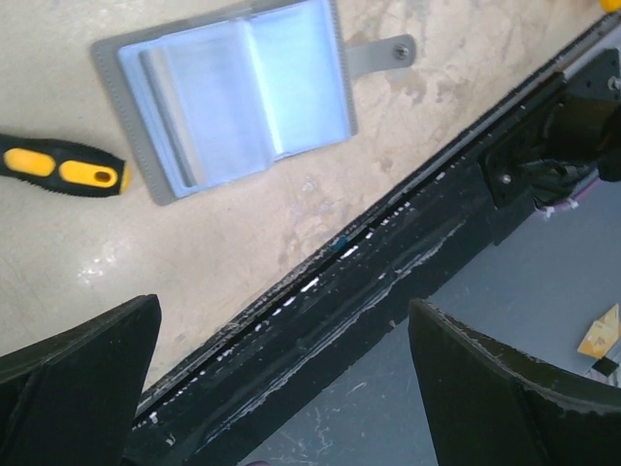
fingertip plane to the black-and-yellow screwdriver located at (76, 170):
4 in
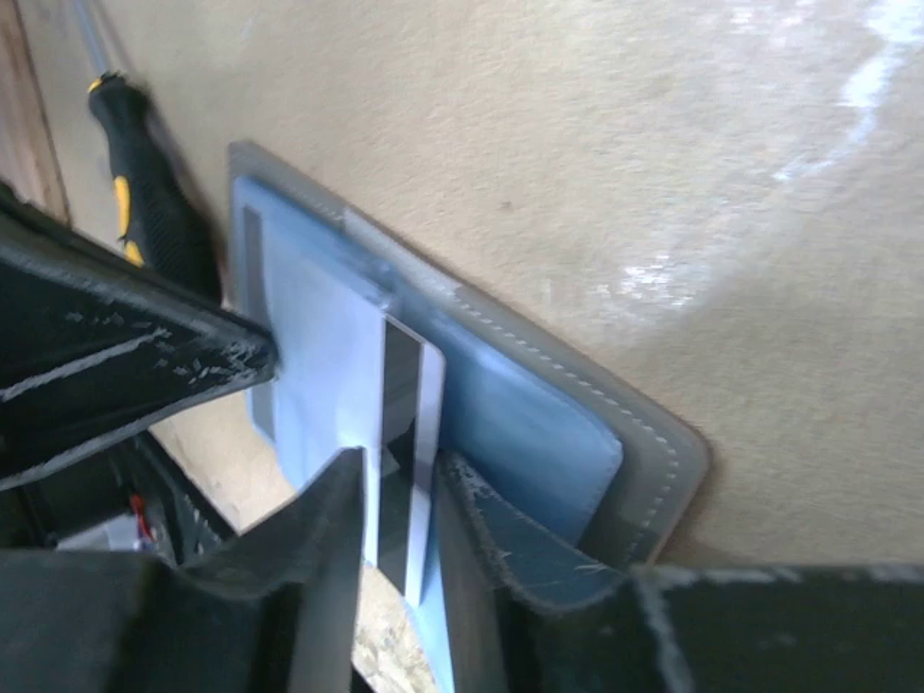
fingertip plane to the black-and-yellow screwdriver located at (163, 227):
4 in
